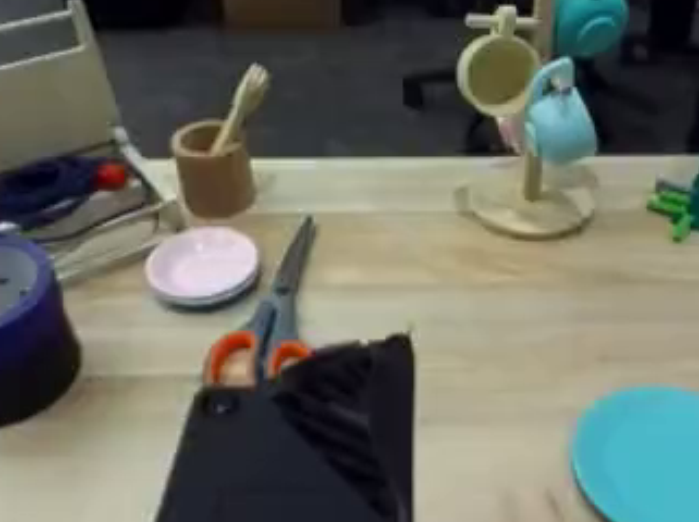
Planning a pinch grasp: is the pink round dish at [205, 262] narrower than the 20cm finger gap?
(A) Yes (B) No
(A) Yes
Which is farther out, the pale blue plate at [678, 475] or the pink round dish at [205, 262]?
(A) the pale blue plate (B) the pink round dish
(B) the pink round dish
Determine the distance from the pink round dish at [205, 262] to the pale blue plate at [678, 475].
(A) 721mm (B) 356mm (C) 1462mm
(B) 356mm
